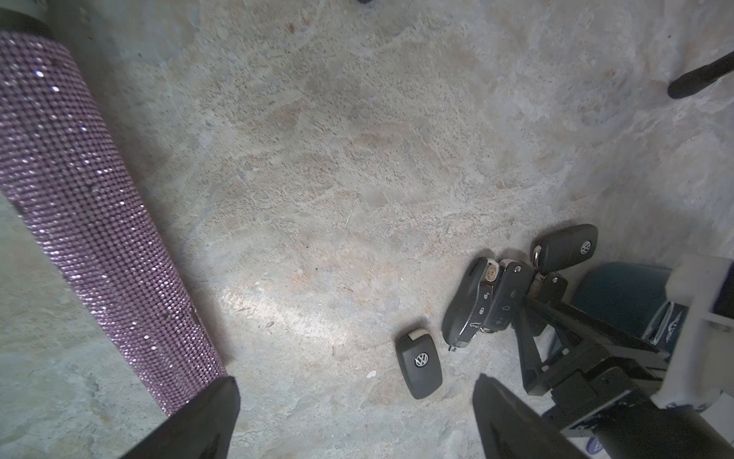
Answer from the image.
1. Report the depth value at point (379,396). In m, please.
0.233
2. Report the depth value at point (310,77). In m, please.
0.147
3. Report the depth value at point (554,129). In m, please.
0.208
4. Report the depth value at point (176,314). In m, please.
0.134
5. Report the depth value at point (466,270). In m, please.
0.223
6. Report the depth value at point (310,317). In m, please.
0.190
